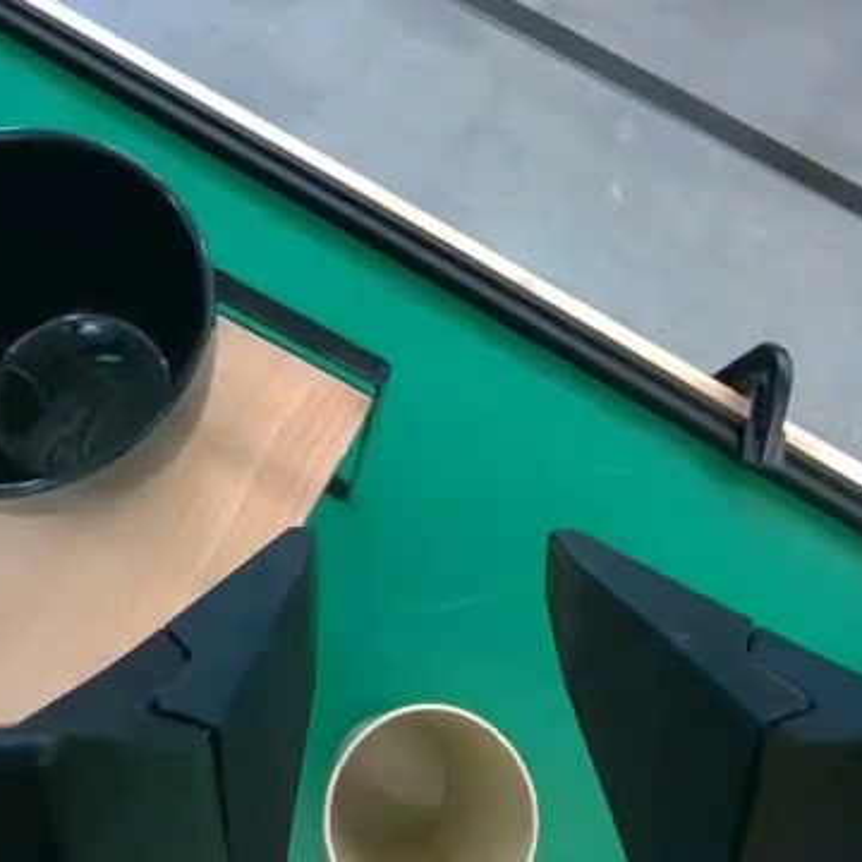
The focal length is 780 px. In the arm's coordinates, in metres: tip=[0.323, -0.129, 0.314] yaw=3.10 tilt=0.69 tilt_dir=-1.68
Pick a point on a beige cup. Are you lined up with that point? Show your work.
Beige cup: pixel (427, 798)
Spot straight below the gripper: (365, 666)
Offset right in the image ≈ 0.030 m
Offset up in the image ≈ -0.062 m
Image right, in the arm's axes = (cos(yaw), sin(yaw)) = (cos(3.10), sin(3.10)) = (-0.999, 0.042)
Image up, in the arm's axes = (-sin(yaw), cos(yaw)) = (-0.042, -0.999)
Move = offset right × image right + offset up × image up = 0.030 × (-0.999, 0.042) + (-0.062) × (-0.042, -0.999) = (-0.027, 0.063) m
Goal = tip + move = (0.323, -0.129) + (-0.027, 0.063) = (0.296, -0.066) m
Distance to move = √((-0.027)² + 0.063²) = 0.069 m
Lined up (within 0.02 m)? 0.069 ≥ 0.02, so no
